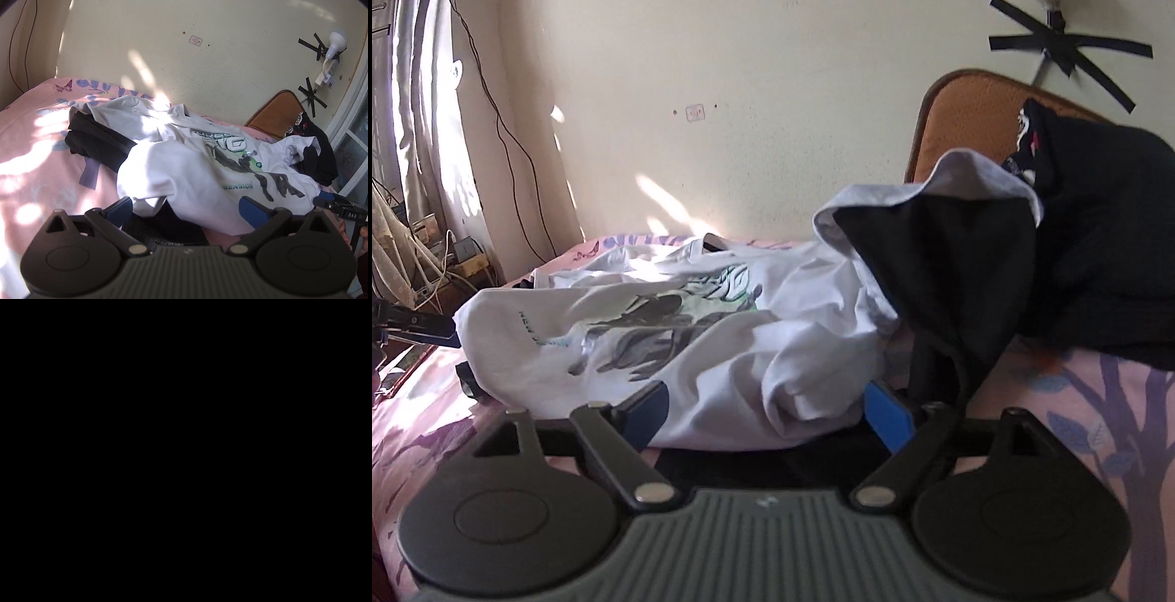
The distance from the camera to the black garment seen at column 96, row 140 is 213 mm.
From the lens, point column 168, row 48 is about 395 mm away.
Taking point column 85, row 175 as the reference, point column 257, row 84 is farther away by 305 mm.
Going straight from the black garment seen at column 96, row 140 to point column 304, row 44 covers 683 mm.
